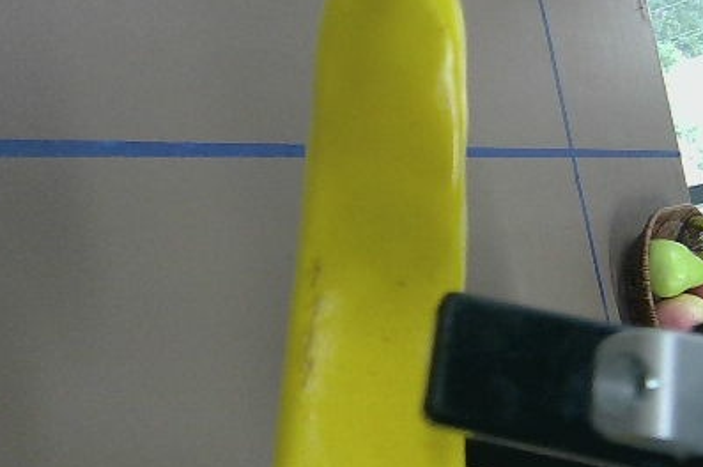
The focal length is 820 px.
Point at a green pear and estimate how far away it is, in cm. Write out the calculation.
Position in the image: (679, 269)
Edge pixels: (679, 243), (679, 294)
Span in pixels = 294 - 243 = 51 px
Real span: about 6.2 cm
Distance from the camera = focal length * real span / span in pixels = 820 * 6.2 / 51 = 99.7 cm
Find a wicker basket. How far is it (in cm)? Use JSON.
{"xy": [668, 222], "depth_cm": 108.8}
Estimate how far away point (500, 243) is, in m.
0.821
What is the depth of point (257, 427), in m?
0.547
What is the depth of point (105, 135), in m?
0.501
